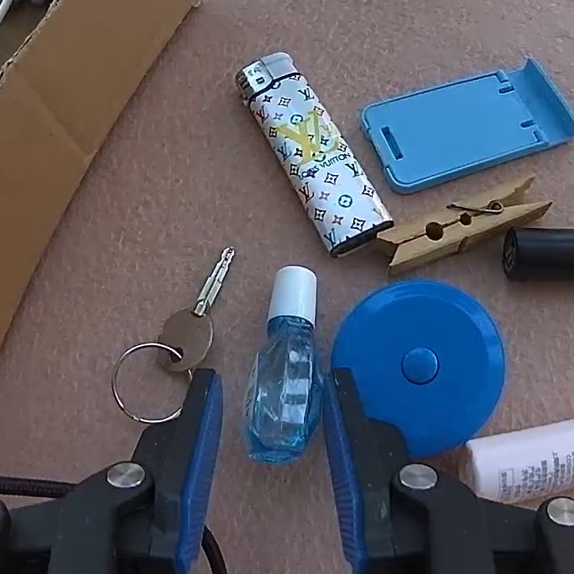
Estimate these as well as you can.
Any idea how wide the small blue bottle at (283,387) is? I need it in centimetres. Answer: About 1.7 centimetres
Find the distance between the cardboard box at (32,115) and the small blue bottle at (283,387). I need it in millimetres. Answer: About 109 millimetres
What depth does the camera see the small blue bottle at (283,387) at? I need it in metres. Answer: About 0.117 metres
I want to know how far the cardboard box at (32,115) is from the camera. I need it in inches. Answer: About 5.3 inches
